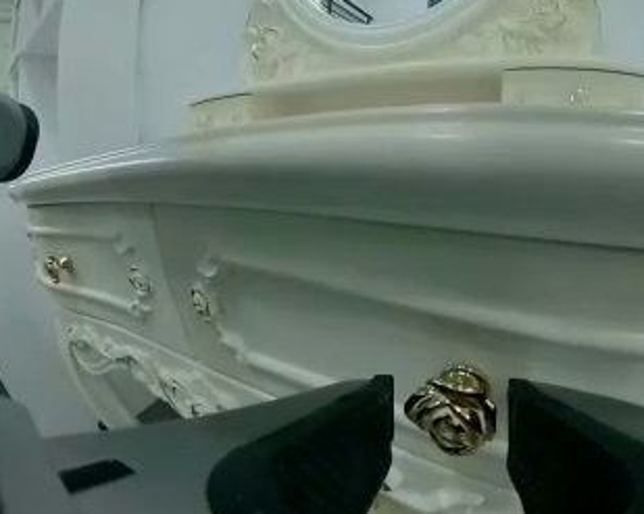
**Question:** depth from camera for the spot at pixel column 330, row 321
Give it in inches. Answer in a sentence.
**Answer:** Measured from the camera, the spot at pixel column 330, row 321 is 4.9in away.

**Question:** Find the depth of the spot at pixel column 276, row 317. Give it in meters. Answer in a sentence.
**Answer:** Measured from the camera, the spot at pixel column 276, row 317 is 0.143m away.

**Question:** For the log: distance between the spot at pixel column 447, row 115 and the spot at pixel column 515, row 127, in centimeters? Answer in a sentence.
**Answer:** Taking depth into account, the spot at pixel column 447, row 115 and the spot at pixel column 515, row 127 are 1.7cm apart.

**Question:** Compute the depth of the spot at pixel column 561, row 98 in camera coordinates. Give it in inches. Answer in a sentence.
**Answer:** From the lens, the spot at pixel column 561, row 98 is about 9.3in away.

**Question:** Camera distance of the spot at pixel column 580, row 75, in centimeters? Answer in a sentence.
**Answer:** Along the camera's viewing axis, the spot at pixel column 580, row 75 is 21.4cm out.

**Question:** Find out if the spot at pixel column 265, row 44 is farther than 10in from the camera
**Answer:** Yes.

